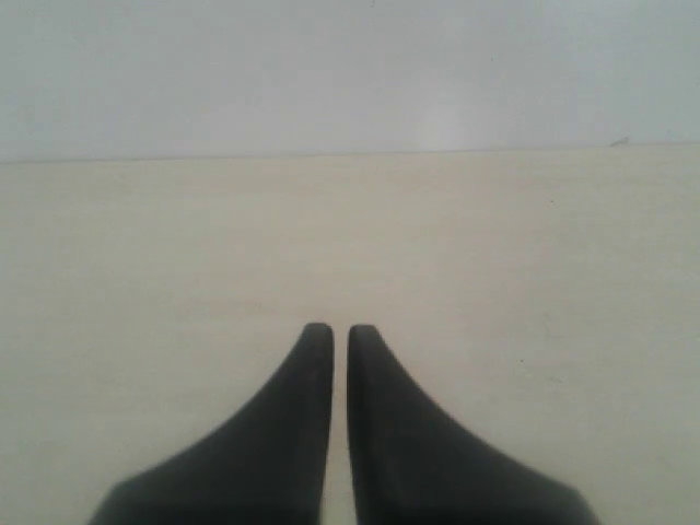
Question: So how much further back is the spot at (630, 149) than the spot at (267, 41), then? A rough figure will do.
Answer: The spot at (630, 149) is more remote from the camera than the spot at (267, 41) by 0.09 m.

Question: So how much further back is the spot at (159, 191) than the spot at (368, 428), then? A rough figure will do.
Answer: The spot at (159, 191) is more remote from the camera than the spot at (368, 428) by 0.50 m.

Question: So how much further back is the spot at (570, 39) than the spot at (406, 327), then? A rough figure will do.
Answer: The spot at (570, 39) is more remote from the camera than the spot at (406, 327) by 0.19 m.

Question: Depth of the spot at (326, 18) from the viewer? A rough figure will do.
Answer: The depth of the spot at (326, 18) is 0.54 m.

Question: The spot at (570, 39) is how far from the spot at (267, 41)? A rough figure will do.
Answer: Going straight from the spot at (267, 41) to the spot at (570, 39) covers 0.32 m.

